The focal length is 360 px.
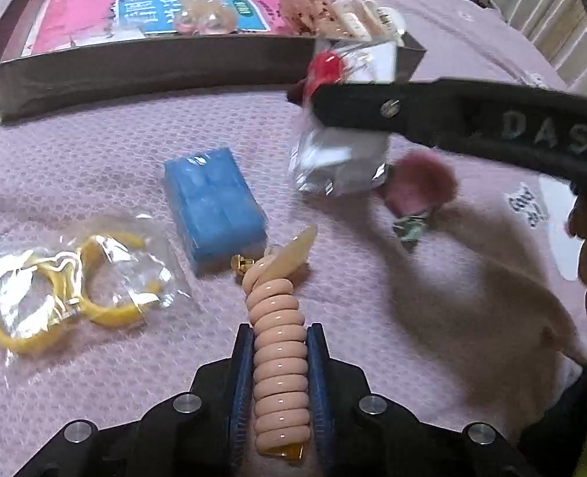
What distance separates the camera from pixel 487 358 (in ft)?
0.498

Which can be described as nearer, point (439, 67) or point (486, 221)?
point (486, 221)

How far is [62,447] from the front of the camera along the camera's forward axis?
0.178ft

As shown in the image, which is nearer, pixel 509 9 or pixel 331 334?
pixel 331 334

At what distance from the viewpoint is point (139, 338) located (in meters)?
0.115

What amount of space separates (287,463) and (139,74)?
0.654 ft

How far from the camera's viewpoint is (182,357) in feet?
0.382

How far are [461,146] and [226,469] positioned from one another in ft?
0.287

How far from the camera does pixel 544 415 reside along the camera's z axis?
144 millimetres

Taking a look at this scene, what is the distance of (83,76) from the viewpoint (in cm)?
15.4

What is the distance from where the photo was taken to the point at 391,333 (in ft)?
0.474

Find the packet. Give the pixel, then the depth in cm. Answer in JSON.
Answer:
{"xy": [340, 136], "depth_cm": 13.8}

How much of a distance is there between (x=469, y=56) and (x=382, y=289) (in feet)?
1.253

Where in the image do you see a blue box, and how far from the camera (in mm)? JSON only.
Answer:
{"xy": [215, 209], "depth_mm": 130}

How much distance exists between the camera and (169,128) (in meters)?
0.170

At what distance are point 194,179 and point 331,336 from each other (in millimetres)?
81

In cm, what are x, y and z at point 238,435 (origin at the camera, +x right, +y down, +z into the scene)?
(-1.2, 4.5, 7.3)

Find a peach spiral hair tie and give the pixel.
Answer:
[277, 345]

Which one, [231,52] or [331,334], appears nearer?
[331,334]

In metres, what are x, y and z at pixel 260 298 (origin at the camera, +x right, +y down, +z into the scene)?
(-0.011, 0.021, 0.121)
